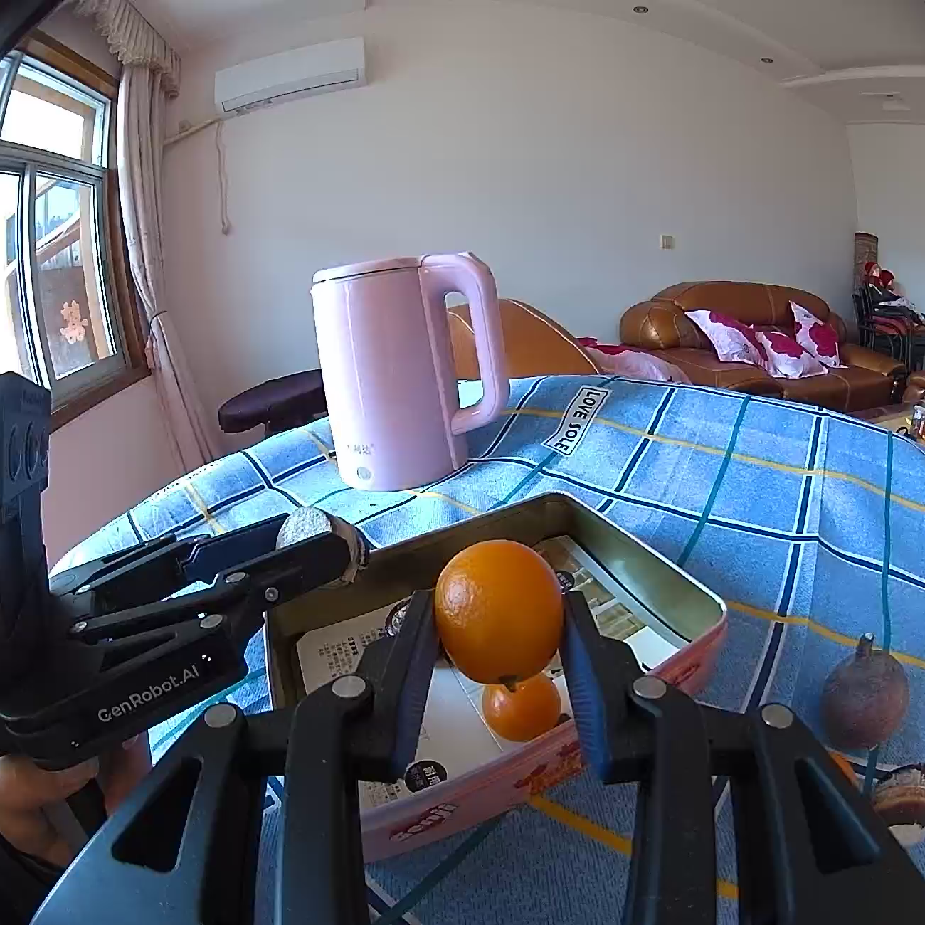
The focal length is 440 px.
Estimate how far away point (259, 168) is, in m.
1.531
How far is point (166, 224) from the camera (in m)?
1.480
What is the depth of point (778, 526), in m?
0.273
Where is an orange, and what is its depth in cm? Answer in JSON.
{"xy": [498, 605], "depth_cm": 10.1}
